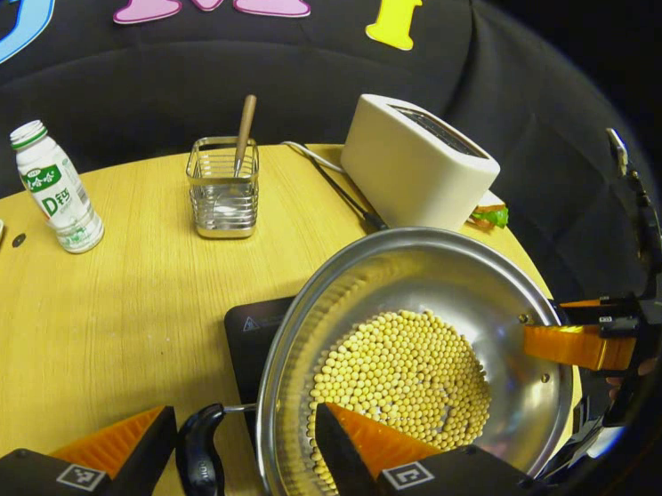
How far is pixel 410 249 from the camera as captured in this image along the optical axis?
20.7 centimetres

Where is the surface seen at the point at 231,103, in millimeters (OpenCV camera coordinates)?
(-167, -335, 479)

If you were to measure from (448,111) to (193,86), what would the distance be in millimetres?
685

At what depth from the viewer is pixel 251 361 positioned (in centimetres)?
18.5

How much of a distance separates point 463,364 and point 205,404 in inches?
9.13

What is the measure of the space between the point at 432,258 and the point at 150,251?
0.980ft

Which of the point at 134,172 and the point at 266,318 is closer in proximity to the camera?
the point at 266,318

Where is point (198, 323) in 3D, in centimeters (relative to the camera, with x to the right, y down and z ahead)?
(-12.4, 8.2, 24.2)

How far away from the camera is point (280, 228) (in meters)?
0.357

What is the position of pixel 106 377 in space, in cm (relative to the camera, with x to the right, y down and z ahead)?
(-19.7, 13.4, 17.3)

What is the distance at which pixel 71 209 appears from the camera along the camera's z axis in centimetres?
21.2

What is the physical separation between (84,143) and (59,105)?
116 millimetres

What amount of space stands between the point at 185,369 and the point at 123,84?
0.542 m

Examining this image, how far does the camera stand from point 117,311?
0.222 metres

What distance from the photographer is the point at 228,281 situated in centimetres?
28.4

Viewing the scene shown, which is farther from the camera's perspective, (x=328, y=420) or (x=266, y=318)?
(x=266, y=318)

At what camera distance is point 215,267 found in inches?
11.50

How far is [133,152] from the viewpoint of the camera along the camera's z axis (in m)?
0.446

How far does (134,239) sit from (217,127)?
34.7 cm

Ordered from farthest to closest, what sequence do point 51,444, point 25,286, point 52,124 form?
point 52,124, point 25,286, point 51,444

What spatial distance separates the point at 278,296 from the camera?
0.936 ft

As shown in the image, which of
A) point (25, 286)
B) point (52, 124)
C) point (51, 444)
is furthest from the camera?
point (52, 124)

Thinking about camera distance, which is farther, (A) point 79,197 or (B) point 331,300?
(A) point 79,197
